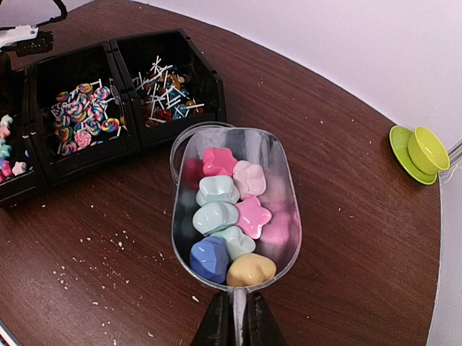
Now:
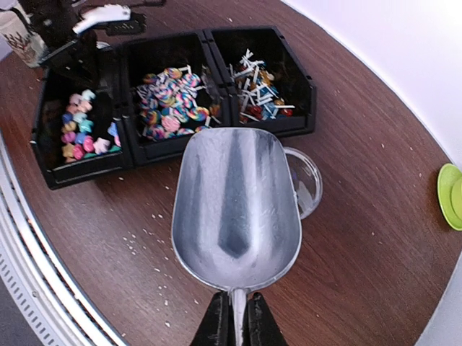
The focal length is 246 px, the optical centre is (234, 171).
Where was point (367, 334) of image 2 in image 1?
[376, 321]
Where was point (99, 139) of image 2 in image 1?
[17, 162]
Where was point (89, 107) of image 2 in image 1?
[8, 132]
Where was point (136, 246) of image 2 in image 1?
[67, 279]
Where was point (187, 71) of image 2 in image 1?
[98, 85]
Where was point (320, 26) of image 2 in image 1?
[234, 32]
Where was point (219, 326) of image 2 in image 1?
on the gripper
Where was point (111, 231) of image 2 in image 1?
[39, 266]
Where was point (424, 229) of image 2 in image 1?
[394, 192]
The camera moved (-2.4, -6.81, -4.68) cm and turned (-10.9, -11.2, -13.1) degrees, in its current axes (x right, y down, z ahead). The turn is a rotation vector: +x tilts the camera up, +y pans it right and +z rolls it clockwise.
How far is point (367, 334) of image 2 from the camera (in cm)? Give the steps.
In image 1: (376, 321)
Lens distortion: too large to triangulate
Depth by eye ≈ 29.9 cm
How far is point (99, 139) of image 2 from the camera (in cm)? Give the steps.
In image 1: (17, 162)
Lens distortion: too large to triangulate
Depth by eye ≈ 30.3 cm
